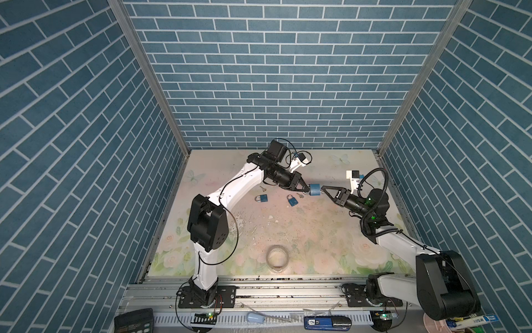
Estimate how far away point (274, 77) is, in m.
0.92
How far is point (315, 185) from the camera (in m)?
0.79
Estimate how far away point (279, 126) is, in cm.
113.7
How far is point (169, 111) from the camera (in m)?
1.04
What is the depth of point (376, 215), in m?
0.66
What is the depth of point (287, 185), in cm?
72.7
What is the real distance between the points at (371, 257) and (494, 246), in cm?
38.0
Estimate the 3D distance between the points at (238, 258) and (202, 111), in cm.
74.0
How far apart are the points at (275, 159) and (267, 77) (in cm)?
44.6
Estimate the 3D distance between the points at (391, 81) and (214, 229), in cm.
98.5
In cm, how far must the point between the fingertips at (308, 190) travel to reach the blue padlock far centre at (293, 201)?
23.3
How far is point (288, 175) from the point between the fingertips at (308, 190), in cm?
11.0
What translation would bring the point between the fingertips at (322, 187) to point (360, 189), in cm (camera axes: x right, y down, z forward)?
13.0, 0.6, -4.1
